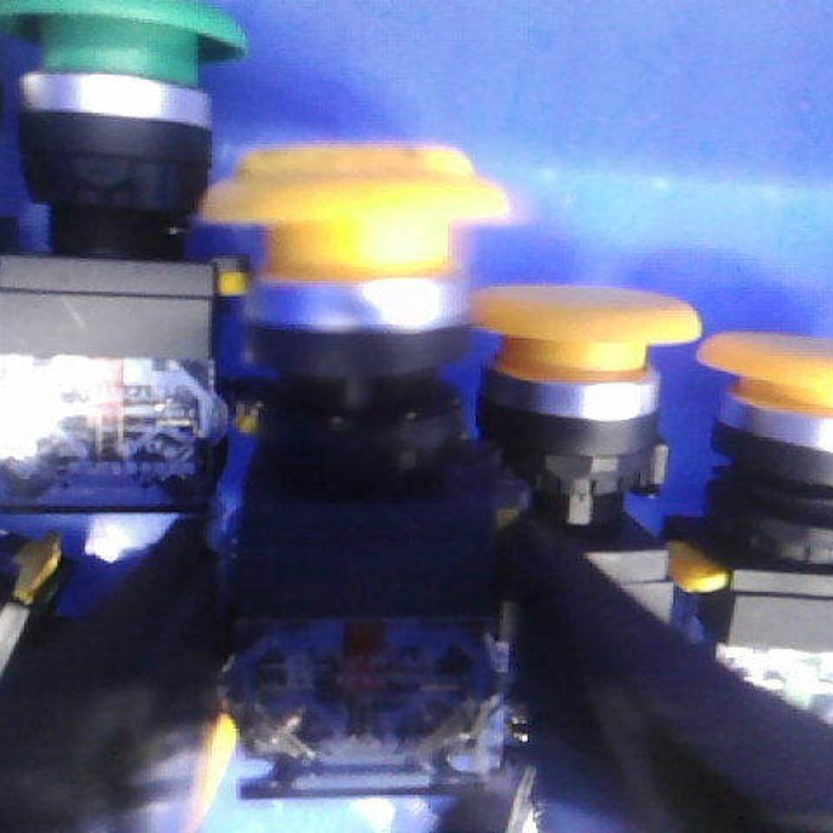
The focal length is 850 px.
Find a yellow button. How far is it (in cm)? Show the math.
Location: (568, 334)
Edge pixels: (495, 332), (700, 332)
Apparent span = 700 - 495 = 205 px
True span ≈ 3.1 cm
Distance from the camera = focal length × true span / apparent span = 850 × 3.1 / 205 = 12.9 cm
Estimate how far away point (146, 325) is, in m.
0.13
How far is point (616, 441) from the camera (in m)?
0.13
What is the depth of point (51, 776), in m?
0.06
